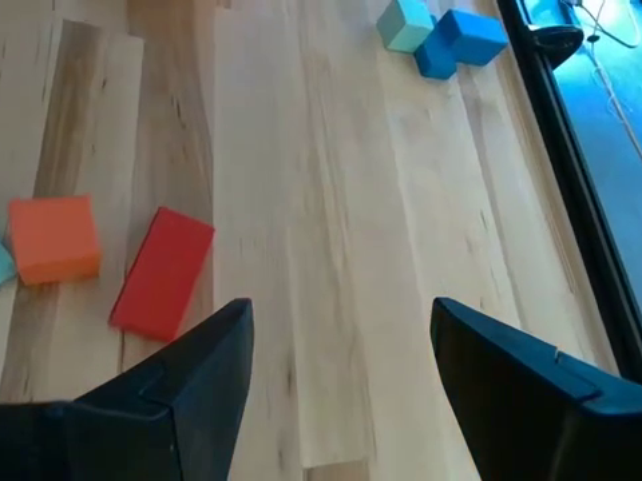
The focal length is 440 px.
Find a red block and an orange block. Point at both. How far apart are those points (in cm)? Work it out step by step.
Red block: pixel (151, 306), depth ≈ 19.8 cm
Orange block: pixel (52, 227), depth ≈ 17.9 cm
Difference in the image plane ≈ 4.9 cm
Depth difference = 19.8 - 17.9 = 1.9 cm
Straight-line distance = √(difference in the image plane² + depth difference²) = √(4.9² + 1.9²) = 5.3 cm
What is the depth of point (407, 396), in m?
0.253
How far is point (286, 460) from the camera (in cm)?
21.2
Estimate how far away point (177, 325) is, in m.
0.200
